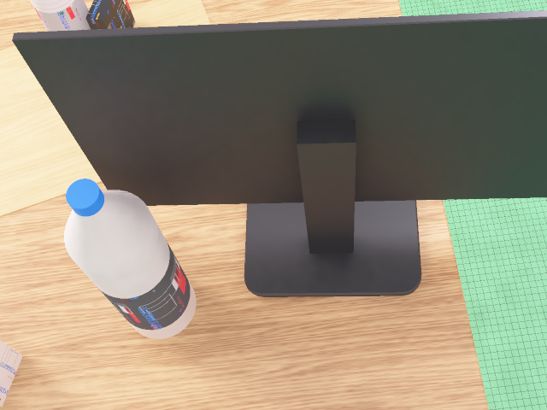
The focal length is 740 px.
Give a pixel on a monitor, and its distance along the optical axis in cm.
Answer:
(322, 91), 65.6 cm

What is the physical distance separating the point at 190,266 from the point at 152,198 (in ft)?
0.422

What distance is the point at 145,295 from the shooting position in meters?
0.773

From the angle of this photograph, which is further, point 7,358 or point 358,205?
point 358,205

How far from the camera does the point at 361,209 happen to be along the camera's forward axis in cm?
94.9

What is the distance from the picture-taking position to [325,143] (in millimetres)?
685

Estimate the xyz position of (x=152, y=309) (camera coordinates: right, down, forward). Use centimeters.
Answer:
(-13.3, 11.5, 81.2)

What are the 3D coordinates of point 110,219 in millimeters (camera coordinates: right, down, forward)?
(-148, 13, 672)

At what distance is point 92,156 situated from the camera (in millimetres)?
770

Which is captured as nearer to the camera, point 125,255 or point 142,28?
point 142,28

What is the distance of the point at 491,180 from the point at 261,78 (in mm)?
306

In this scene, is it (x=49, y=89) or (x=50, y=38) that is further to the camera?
(x=49, y=89)

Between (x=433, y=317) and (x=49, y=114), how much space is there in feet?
1.999

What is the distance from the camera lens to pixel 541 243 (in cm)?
166.7

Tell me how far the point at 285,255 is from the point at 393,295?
0.466ft

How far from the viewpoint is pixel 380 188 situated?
822mm

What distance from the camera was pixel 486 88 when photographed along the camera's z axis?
646mm

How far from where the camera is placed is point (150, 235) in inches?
28.00
